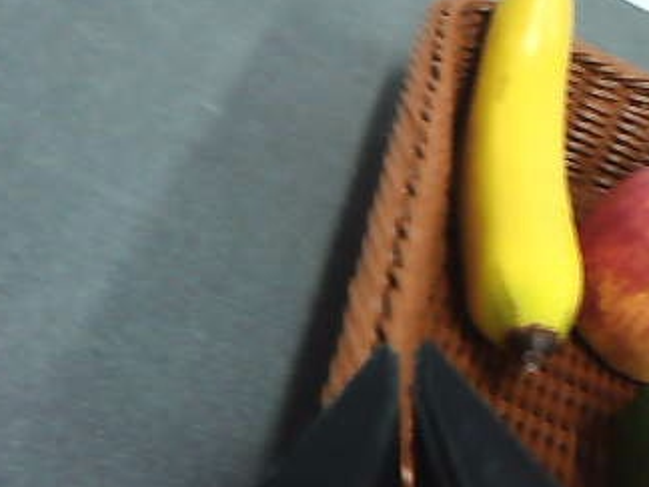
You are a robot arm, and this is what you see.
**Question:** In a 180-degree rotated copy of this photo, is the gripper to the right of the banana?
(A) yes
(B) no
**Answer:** (A)

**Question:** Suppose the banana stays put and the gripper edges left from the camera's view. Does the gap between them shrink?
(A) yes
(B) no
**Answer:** (B)

